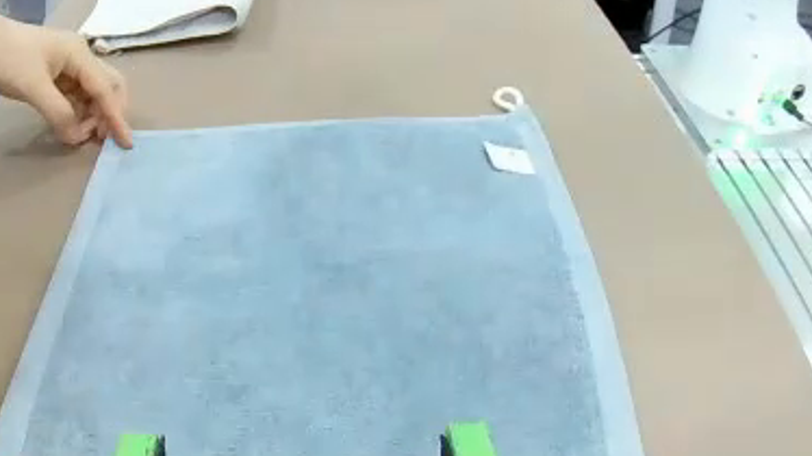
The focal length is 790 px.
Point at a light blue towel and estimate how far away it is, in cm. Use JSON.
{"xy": [289, 298], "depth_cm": 47.4}
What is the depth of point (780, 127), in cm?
78.0
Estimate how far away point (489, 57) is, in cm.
68.1
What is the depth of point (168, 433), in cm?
40.5
